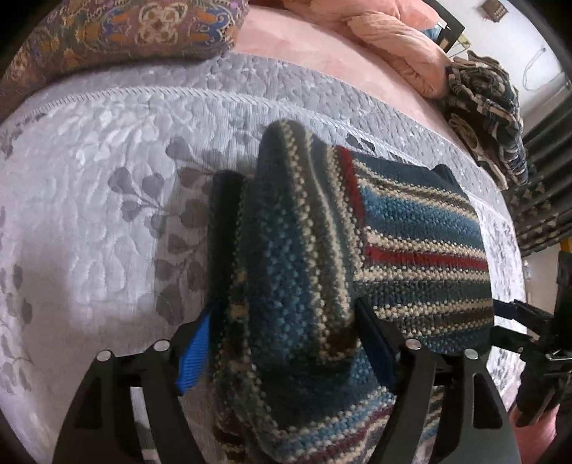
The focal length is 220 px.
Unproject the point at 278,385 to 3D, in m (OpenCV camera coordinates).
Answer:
(-0.003, 0.063, 0.083)

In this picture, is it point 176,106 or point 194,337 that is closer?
point 194,337

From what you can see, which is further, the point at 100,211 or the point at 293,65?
the point at 293,65

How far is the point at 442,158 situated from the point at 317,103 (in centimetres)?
29.4

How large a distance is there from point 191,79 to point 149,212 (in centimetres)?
18.4

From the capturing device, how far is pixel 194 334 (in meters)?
0.08

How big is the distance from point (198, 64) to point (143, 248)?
258 millimetres

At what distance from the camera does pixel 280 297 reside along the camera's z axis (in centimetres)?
9.2

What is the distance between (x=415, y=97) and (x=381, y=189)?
1.870ft

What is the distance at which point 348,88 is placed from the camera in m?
0.30

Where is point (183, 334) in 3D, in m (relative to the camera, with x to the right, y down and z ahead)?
(-0.044, 0.040, 0.082)

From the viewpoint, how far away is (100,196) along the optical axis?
0.13 m

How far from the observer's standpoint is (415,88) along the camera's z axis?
1.509ft

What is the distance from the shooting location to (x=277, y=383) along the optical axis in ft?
0.27

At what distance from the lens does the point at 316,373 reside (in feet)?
0.28

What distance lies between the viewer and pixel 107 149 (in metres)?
0.14

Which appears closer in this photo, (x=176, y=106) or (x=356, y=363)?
(x=356, y=363)
